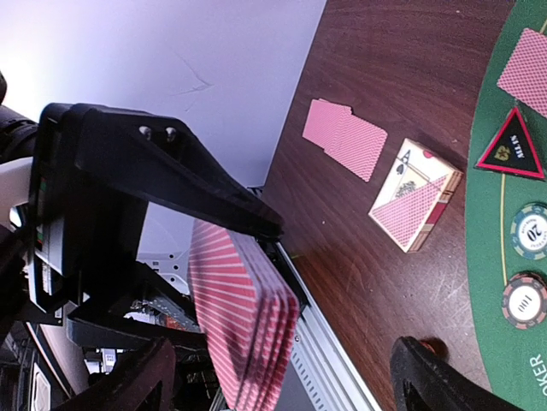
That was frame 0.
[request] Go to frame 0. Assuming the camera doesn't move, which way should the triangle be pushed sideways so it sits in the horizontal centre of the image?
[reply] left
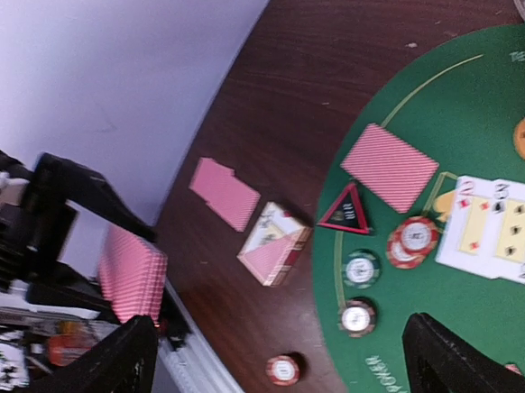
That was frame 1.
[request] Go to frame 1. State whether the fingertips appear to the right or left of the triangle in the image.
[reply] left
